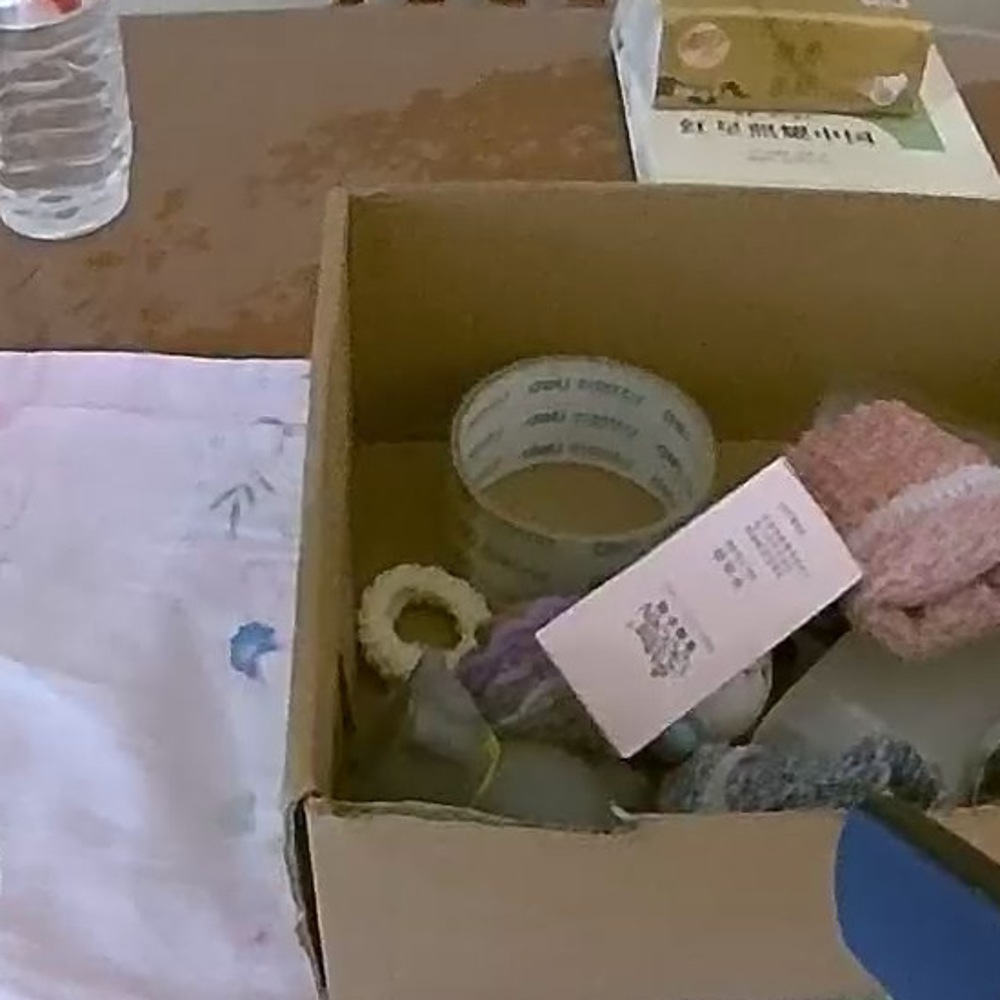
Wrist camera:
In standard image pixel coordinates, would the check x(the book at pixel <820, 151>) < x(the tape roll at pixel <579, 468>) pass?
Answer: No
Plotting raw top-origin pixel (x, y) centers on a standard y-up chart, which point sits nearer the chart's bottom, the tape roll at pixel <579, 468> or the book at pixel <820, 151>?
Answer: The book
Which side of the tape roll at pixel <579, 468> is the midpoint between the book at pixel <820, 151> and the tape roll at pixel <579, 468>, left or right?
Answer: Right
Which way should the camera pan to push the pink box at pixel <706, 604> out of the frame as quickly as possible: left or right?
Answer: Left
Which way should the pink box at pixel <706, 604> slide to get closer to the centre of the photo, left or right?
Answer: Left
